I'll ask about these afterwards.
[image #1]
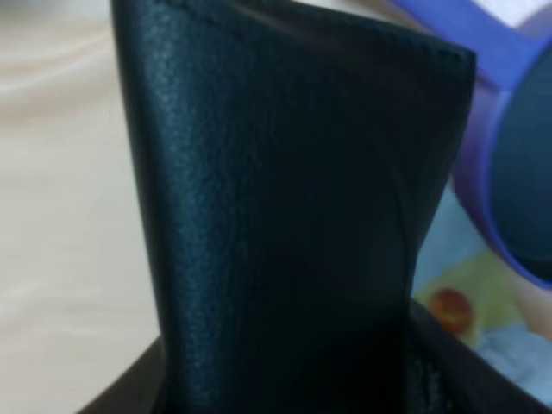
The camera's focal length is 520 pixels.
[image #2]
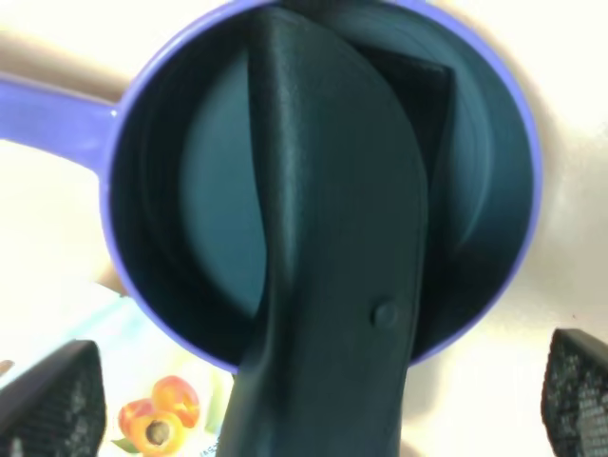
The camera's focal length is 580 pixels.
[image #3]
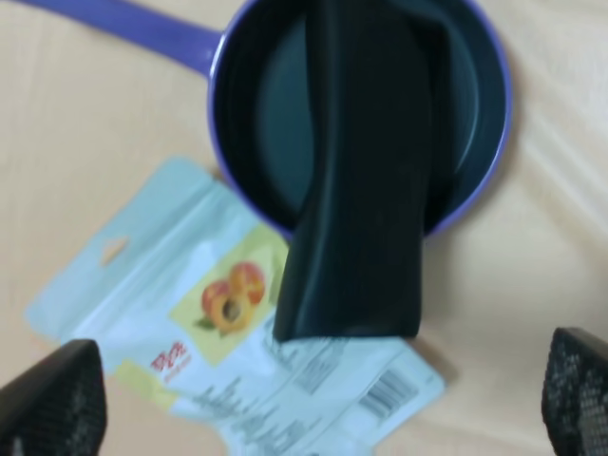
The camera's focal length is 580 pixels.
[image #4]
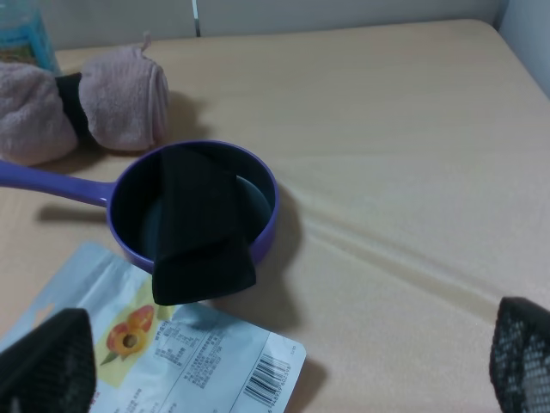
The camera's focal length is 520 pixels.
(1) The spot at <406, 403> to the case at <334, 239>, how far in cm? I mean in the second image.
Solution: 14.4 cm
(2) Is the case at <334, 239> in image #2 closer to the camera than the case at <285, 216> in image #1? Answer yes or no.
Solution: no
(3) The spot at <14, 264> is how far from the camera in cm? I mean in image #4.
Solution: 44.4 cm
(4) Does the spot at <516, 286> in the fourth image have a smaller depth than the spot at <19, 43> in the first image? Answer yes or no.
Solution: no
